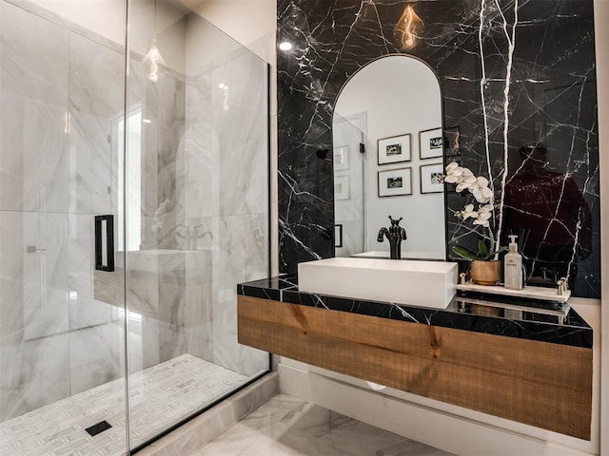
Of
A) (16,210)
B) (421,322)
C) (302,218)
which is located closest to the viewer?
(421,322)

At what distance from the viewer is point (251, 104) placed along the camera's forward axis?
2.14m

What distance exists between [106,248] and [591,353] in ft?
6.62

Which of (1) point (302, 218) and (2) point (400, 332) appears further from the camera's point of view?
(1) point (302, 218)

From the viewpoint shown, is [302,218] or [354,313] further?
[302,218]

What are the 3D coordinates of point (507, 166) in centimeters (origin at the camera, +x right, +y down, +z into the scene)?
(90, -27, 143)

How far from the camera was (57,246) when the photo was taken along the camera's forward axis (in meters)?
1.65

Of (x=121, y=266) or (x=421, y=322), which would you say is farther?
(x=121, y=266)

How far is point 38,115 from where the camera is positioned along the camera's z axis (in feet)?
5.23

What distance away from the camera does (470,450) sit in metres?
1.51

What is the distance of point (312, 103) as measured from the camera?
2.01 metres

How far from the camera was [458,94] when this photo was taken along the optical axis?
5.05ft

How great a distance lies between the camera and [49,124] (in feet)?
5.33

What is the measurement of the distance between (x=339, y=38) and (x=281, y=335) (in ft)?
5.55

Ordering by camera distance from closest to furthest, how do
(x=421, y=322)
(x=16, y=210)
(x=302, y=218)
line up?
1. (x=421, y=322)
2. (x=16, y=210)
3. (x=302, y=218)

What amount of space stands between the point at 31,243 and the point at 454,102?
7.09 ft

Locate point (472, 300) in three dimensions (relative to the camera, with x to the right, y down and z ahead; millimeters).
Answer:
(635, 275, 1218)

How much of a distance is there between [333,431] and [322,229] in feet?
3.67

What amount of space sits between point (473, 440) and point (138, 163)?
85.0 inches

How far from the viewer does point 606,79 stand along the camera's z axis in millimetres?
1252

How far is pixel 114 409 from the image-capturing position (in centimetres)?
160

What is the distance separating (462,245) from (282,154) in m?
1.24

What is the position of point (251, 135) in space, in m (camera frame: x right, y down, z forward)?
(-0.35, -0.62, 2.14)
